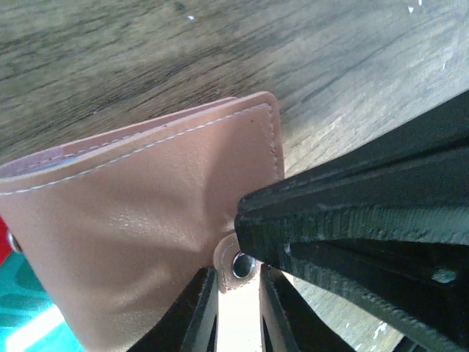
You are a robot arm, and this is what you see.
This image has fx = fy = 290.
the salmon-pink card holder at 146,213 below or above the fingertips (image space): Above
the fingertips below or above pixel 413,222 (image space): Below
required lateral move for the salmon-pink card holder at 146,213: Left
